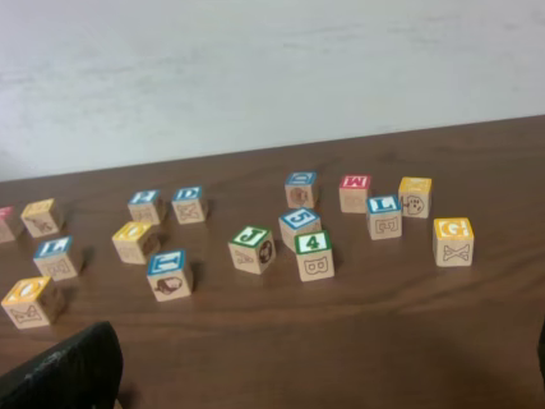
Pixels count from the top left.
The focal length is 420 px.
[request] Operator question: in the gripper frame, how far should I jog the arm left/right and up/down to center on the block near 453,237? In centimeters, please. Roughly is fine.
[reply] 11 to the right; 10 down
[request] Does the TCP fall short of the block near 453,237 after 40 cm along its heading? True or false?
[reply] false
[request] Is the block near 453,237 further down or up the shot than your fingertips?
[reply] up
